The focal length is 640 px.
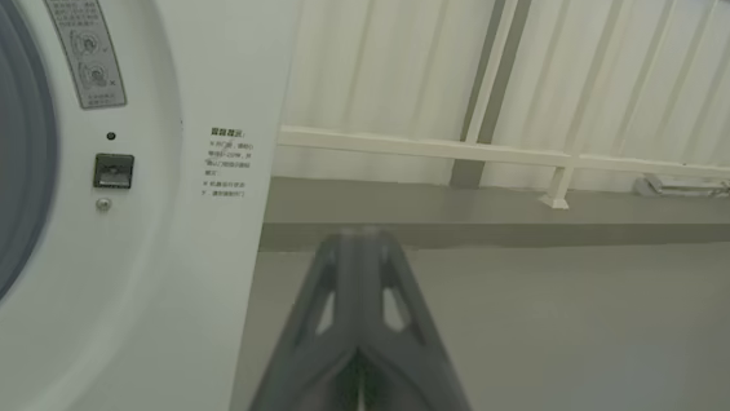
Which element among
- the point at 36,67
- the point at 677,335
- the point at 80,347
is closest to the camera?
the point at 36,67

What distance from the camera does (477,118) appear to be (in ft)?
5.112

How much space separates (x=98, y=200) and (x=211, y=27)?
122mm

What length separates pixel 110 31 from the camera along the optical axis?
33.2 cm

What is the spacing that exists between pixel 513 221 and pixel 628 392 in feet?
1.805

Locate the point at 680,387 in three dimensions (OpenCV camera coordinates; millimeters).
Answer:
(575, 332, 1190)

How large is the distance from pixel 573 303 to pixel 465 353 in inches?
15.02

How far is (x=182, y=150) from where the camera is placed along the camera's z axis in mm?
369

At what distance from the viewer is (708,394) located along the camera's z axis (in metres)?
1.178

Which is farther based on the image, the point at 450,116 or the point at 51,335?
the point at 450,116

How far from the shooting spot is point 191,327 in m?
0.426

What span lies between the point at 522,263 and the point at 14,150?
1.324 m

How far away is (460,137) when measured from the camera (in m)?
1.618

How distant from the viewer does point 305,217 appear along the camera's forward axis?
4.304 feet

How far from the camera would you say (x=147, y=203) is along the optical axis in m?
0.388

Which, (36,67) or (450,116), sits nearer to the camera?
(36,67)

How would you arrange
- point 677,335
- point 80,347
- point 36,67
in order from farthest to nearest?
1. point 677,335
2. point 80,347
3. point 36,67

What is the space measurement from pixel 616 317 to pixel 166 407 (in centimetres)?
115.7

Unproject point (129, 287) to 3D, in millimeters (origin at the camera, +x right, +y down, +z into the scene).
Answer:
(-147, 51, 405)

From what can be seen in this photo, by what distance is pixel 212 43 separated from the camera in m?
0.346

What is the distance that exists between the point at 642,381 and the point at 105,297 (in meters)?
1.052

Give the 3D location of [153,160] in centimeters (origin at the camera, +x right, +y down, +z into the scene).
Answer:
(-12.6, -2.6, 37.7)

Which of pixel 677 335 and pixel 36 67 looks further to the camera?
pixel 677 335
